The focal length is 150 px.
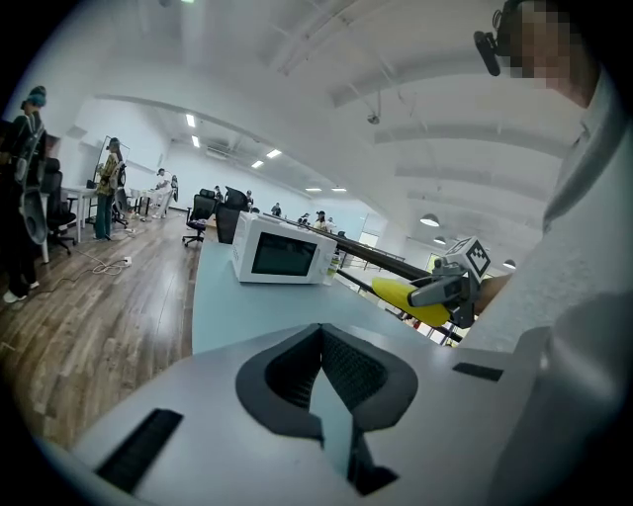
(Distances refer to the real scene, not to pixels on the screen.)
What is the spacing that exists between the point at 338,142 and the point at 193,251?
11.959ft

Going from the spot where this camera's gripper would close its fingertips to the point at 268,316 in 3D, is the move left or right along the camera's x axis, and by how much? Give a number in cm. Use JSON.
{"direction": "left", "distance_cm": 15.7}

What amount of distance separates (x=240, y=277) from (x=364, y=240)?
5006 millimetres

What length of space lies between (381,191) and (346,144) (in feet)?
6.232

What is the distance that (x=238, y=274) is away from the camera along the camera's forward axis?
522 millimetres

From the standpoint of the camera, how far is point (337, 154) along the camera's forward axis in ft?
9.551

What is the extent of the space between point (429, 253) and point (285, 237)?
6433 millimetres

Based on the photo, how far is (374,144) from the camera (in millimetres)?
3264

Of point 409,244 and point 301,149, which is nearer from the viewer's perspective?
point 301,149

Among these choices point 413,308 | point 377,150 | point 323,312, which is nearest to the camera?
point 413,308

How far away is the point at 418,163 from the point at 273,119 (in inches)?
144.19

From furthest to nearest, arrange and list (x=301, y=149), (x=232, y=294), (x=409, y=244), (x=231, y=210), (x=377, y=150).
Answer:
(x=409, y=244)
(x=377, y=150)
(x=301, y=149)
(x=231, y=210)
(x=232, y=294)

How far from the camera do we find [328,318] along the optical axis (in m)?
0.509

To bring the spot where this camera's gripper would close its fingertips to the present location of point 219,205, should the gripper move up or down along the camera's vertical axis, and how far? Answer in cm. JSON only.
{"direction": "up", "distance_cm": 40.1}

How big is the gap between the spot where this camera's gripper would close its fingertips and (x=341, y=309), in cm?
53.3

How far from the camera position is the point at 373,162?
3645 mm

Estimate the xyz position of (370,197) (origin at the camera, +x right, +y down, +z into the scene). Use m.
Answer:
(1.482, -1.553, 3.939)

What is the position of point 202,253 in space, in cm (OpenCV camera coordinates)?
(-59.7, 0.7, 66.2)

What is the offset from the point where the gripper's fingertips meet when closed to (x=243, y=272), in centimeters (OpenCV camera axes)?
(-28.4, 2.2, 41.2)

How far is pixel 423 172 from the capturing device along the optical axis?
11.132ft

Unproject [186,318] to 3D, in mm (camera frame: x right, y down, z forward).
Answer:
(-1165, 593, 1008)

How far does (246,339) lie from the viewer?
1.008 ft

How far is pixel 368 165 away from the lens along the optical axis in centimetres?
356.8

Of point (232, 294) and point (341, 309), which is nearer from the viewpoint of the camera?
point (232, 294)

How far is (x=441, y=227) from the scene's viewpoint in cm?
505.4

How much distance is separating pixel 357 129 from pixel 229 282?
13.462 feet
